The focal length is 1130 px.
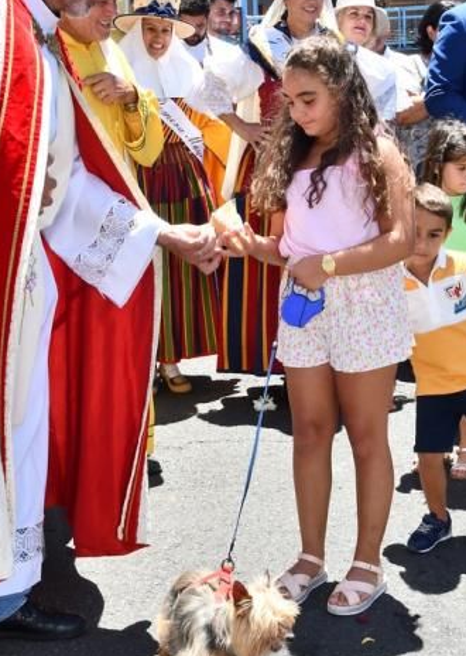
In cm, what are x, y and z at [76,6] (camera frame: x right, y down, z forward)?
(-46, -95, 333)

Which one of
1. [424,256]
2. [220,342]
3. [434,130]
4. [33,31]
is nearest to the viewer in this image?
[33,31]

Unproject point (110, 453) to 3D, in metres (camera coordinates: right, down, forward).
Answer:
(-0.38, 0.39, 3.56)

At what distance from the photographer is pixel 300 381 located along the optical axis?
3.60 meters

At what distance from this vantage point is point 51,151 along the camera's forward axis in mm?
3340

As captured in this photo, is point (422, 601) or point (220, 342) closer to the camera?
point (422, 601)

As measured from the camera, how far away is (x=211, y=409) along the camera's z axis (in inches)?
239

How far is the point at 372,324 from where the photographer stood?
349 cm

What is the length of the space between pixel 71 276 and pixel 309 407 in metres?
0.86

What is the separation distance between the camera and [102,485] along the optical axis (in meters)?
3.56

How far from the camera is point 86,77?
405 cm

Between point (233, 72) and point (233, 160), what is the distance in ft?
1.61

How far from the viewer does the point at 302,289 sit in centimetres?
350

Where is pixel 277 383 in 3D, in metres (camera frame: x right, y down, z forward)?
(0.25, 0.31, 6.29)

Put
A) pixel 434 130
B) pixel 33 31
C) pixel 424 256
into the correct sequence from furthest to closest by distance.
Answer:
pixel 434 130 > pixel 424 256 > pixel 33 31

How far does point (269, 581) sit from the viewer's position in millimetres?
2970

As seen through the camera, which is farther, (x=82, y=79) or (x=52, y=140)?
(x=82, y=79)

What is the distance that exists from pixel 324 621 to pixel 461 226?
1989 millimetres

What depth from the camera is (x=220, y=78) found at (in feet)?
17.9

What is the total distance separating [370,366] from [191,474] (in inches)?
66.6

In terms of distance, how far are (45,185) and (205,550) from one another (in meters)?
1.51

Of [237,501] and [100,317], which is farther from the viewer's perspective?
[237,501]

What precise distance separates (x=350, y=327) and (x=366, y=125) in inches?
24.5
